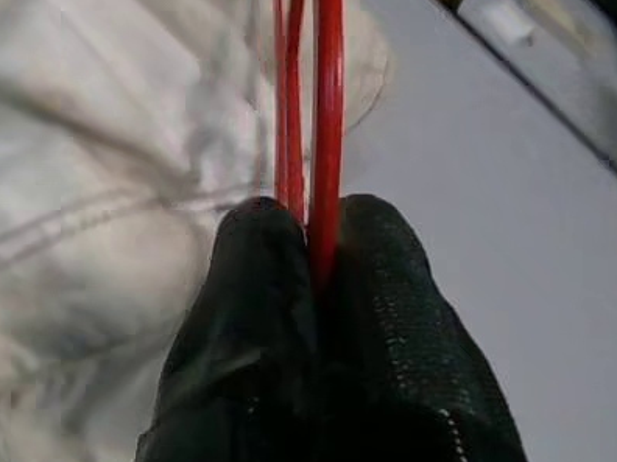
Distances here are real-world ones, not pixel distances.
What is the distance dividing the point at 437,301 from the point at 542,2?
0.85 meters

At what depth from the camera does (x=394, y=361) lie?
64mm

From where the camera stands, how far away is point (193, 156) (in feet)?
0.65

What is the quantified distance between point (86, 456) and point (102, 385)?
0.02m

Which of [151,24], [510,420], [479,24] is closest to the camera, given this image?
[510,420]

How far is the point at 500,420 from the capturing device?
0.06m

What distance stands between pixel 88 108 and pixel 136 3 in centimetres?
6.5

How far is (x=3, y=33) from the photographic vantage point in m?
0.16

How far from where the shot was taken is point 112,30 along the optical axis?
0.649 feet

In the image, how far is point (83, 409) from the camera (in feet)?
0.54

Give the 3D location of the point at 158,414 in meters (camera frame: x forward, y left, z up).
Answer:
(0.065, 0.016, -0.019)

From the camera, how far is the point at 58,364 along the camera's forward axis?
0.535ft

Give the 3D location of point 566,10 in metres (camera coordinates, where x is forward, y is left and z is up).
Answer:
(0.879, -0.355, 0.307)

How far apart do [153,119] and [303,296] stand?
0.13 m

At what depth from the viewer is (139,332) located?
16.6cm

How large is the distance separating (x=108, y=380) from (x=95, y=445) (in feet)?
0.06

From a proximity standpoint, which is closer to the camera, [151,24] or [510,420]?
[510,420]

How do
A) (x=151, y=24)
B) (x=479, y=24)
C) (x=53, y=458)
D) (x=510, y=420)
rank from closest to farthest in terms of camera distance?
(x=510, y=420) < (x=53, y=458) < (x=151, y=24) < (x=479, y=24)

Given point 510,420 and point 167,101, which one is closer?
point 510,420

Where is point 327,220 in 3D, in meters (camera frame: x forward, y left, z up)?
(0.080, -0.002, 0.001)

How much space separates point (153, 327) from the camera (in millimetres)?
168

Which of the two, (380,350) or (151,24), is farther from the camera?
(151,24)
